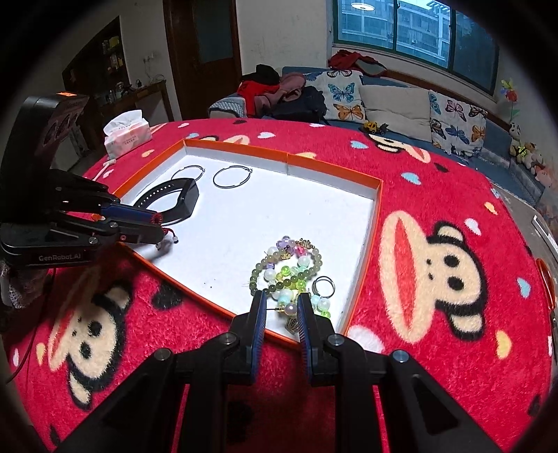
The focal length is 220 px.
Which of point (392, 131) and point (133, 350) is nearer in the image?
point (133, 350)

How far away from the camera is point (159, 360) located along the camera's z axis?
61 mm

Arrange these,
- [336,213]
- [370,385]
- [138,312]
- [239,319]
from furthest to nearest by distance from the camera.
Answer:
[336,213]
[138,312]
[239,319]
[370,385]

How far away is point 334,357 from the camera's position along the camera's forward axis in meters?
0.071

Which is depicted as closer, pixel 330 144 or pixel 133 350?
pixel 133 350

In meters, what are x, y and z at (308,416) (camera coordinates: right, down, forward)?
(0.018, 0.114, 0.103)

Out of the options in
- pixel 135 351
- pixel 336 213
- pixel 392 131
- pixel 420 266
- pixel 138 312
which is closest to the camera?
pixel 135 351

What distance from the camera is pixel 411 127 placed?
1203 millimetres

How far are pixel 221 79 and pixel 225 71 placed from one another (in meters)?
0.101

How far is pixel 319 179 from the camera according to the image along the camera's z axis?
244 mm

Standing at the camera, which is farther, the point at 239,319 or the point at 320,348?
the point at 239,319

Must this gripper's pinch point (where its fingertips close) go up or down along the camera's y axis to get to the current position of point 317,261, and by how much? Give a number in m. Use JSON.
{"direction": "up", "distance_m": 0.020}

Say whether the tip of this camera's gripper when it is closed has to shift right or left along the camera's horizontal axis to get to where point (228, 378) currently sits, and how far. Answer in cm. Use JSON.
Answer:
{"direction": "left", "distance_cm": 2.0}

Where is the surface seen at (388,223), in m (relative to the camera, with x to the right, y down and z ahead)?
(0.116, -0.018, 0.206)

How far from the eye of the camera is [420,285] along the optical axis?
0.159 meters

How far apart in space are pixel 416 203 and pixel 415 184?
0.047 m

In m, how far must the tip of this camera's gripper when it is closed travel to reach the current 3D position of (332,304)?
0.048

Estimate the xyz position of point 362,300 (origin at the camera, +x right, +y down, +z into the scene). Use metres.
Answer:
(0.066, 0.048, 0.157)

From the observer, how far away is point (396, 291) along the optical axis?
6.24 inches

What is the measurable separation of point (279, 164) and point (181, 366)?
9.49 inches

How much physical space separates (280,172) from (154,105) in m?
2.797

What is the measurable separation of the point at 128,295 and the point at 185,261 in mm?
67

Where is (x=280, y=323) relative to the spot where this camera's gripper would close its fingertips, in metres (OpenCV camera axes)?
(-0.001, 0.024, 0.017)

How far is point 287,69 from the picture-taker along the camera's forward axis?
1.353 meters

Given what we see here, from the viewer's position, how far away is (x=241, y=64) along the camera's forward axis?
4.847 ft

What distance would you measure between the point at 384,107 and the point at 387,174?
58.11 inches

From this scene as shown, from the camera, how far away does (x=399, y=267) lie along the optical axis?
6.81 inches
